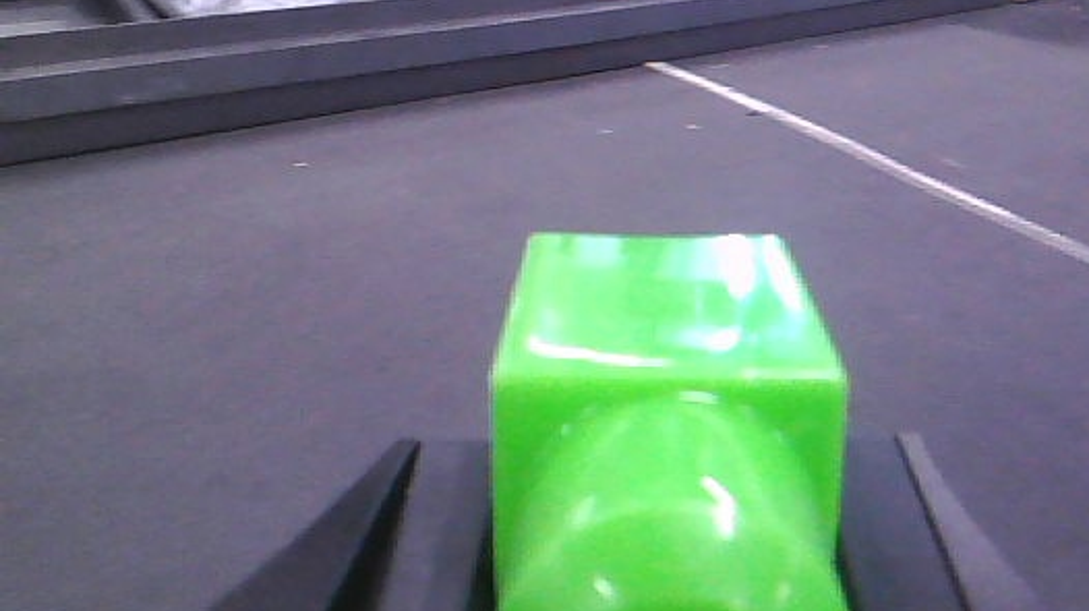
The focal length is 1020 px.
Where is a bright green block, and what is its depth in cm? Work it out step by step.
Position in the image: (669, 382)
Endpoints: (495, 495), (839, 495)
Size in the image = 839 - 495 = 344 px
Actual size: about 3.3 cm
Distance from the camera = focal length * actual size / size in the image = 1020 * 3.3 / 344 = 9.8 cm
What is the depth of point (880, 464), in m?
0.113
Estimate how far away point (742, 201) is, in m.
0.943
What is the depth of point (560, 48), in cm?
122.2
